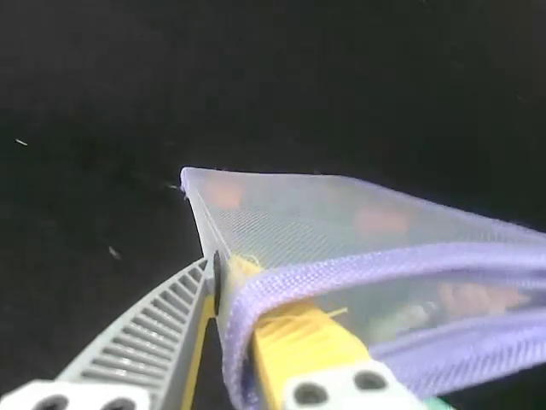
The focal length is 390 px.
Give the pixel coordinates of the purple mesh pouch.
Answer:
(341, 221)

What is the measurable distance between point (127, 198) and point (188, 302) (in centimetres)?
22.4

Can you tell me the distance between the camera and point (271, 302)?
0.102 m

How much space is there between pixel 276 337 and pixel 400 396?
0.031 m

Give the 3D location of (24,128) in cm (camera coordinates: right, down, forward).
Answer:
(-19.0, -5.6, 31.0)

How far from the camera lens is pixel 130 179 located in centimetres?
31.3

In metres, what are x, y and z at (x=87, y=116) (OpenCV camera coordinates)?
(-0.142, -0.067, 0.315)

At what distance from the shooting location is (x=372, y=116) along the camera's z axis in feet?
1.119

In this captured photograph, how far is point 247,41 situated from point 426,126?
0.174m

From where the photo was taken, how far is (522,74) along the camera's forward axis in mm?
360

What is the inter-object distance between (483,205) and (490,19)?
0.176 meters

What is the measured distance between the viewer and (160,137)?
1.049 ft

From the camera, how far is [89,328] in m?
0.299

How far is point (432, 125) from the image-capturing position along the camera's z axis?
0.346 meters

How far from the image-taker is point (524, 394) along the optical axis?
1.105 ft
